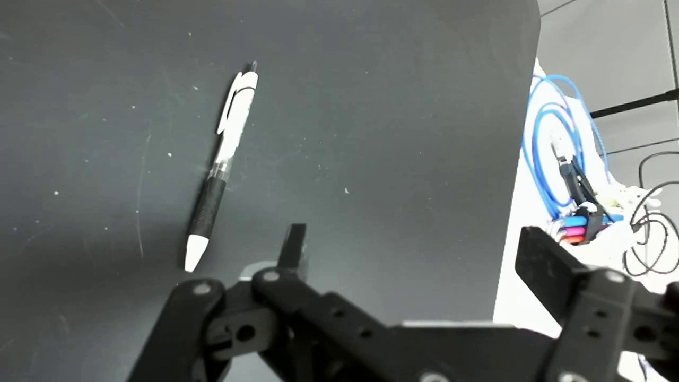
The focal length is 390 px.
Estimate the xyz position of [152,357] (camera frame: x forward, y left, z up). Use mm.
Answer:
(83, 40, -35)

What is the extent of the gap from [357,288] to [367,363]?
0.715 ft

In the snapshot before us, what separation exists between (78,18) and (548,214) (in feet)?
1.879

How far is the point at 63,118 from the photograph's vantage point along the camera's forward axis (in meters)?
0.190

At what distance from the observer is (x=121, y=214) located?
0.199m

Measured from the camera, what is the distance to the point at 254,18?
0.271m

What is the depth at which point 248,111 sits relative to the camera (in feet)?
0.832

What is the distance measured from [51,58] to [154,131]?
0.056 meters

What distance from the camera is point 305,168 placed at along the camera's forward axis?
0.277m

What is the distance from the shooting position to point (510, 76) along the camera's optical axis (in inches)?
20.05

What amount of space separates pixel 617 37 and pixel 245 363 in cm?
171.1

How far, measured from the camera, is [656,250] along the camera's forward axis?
0.721m

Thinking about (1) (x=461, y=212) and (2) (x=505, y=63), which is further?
(2) (x=505, y=63)

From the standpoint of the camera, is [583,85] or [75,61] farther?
[583,85]

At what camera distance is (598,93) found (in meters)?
1.455

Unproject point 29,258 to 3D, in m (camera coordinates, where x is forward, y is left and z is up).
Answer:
(0.173, 0.138, -0.029)

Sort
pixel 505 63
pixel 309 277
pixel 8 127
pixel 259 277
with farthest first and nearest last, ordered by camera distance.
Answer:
pixel 505 63, pixel 309 277, pixel 8 127, pixel 259 277
